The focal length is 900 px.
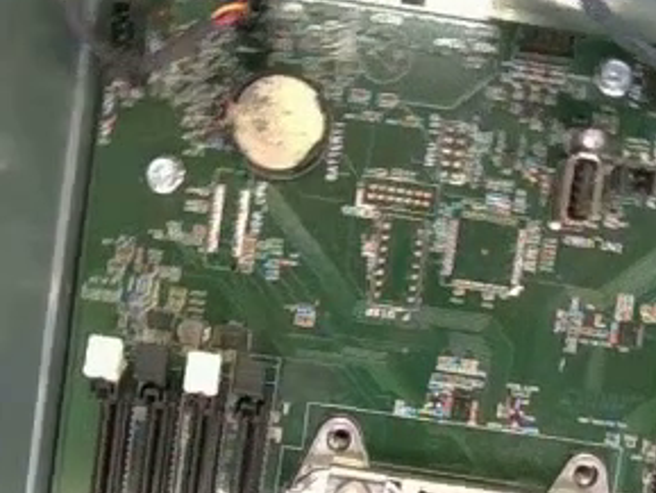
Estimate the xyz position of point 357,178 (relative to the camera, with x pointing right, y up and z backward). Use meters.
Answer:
(0.007, 0.015, -0.204)

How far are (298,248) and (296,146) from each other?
2.3cm

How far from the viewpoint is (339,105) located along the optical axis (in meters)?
0.20

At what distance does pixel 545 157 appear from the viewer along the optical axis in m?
0.20

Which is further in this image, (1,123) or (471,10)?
(471,10)

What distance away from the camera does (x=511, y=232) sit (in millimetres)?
202

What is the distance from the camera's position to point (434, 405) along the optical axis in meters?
0.20

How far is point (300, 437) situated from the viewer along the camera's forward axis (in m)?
0.20

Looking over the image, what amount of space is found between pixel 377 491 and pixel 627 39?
118 mm

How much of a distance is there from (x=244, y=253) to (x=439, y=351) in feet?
0.16

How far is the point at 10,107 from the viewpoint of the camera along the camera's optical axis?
6.73 inches

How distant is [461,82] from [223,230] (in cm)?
6.3

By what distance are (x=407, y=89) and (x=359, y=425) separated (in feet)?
0.25

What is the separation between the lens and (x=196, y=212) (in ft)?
0.68

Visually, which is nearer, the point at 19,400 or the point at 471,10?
the point at 19,400

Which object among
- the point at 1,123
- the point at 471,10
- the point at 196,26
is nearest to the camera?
the point at 1,123

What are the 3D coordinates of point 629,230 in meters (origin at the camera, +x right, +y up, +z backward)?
(0.068, 0.004, -0.200)

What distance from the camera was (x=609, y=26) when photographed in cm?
21.2

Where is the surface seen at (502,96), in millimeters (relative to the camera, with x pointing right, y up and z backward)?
(39, 33, -203)

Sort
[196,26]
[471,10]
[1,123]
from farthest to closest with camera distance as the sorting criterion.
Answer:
[471,10] > [196,26] > [1,123]

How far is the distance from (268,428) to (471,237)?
6.3 cm

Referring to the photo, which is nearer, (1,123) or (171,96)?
(1,123)

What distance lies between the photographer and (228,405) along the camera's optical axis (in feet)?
0.65
